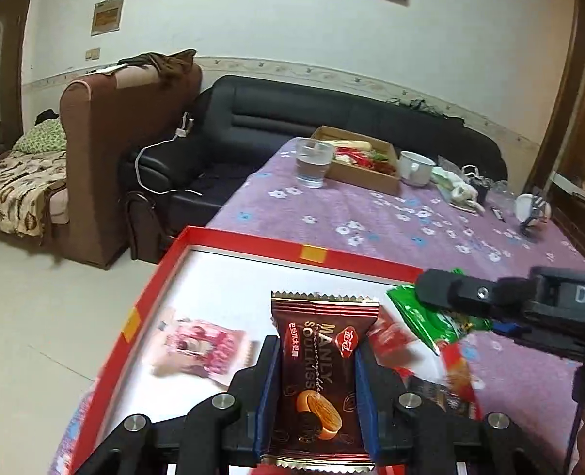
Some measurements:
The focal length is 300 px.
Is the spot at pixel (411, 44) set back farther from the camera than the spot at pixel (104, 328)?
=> Yes.
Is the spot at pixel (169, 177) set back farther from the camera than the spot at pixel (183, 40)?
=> No.
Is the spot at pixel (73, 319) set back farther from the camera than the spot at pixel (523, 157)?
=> No.
